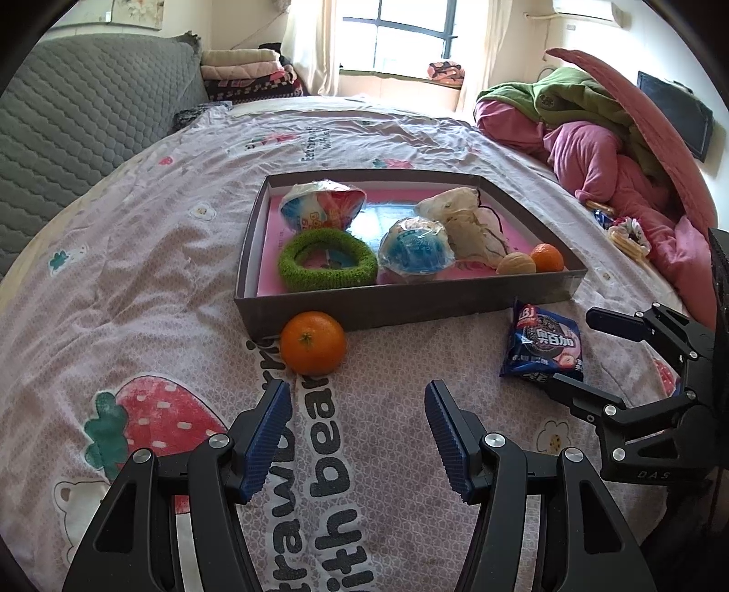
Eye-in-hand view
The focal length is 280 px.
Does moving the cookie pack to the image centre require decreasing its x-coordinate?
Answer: yes
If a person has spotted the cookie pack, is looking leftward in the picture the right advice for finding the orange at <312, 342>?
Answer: yes
